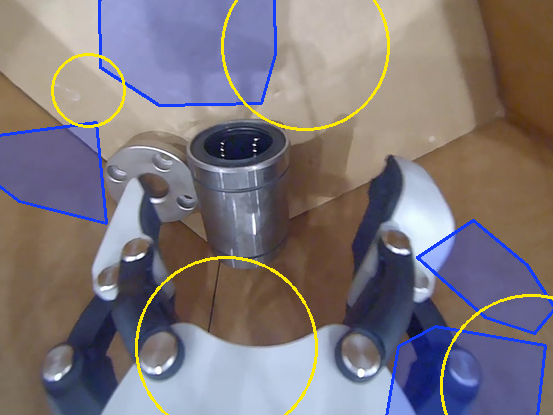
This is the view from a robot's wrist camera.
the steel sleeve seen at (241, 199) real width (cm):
4
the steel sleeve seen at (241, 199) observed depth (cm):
12
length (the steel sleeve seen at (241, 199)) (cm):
8
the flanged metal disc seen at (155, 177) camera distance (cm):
15
